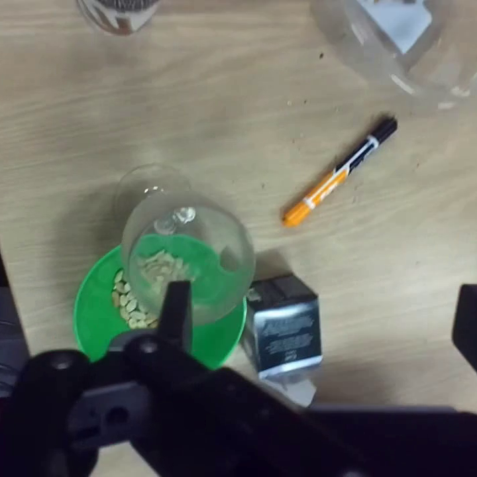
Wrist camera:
I'd like to know the width of the small dark box at pixel column 281, row 342. I need it in centimeters. Something like 7.5 cm.
